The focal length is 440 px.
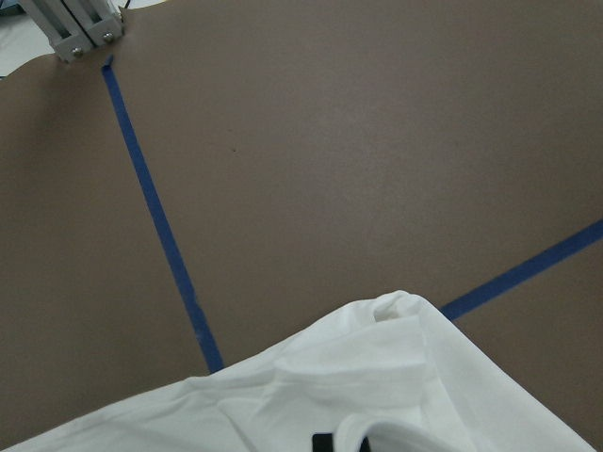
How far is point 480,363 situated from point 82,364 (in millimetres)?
238

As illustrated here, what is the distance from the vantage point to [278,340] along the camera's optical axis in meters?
0.261

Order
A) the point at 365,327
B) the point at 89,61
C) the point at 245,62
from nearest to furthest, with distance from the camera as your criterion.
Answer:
the point at 365,327, the point at 245,62, the point at 89,61

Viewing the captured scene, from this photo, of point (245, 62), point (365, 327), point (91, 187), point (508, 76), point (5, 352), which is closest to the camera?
point (365, 327)

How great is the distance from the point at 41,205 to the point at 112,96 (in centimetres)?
11.3

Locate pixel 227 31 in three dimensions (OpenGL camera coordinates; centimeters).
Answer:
(-6.9, 17.6, -39.7)

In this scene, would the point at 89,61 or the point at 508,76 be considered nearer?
the point at 508,76

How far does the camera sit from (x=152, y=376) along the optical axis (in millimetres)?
264

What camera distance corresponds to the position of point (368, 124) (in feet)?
1.059

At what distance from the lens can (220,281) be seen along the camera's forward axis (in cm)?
28.6

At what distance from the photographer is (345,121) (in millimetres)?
328

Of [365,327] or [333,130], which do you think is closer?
[365,327]

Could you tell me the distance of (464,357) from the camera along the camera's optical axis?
236mm

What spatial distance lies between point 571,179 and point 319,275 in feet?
0.559

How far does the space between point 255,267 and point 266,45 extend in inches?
8.16

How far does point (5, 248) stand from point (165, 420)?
0.193 meters

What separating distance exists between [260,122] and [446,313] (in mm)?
197

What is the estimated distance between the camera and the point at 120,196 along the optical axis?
33.3cm

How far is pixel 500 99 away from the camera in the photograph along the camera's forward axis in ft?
1.024

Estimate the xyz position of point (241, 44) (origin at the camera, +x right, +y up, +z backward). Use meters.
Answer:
(-0.054, 0.160, -0.386)

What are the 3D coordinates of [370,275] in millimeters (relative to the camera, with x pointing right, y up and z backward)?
(42, -32, -271)

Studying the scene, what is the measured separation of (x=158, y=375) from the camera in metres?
0.263

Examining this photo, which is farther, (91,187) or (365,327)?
(91,187)
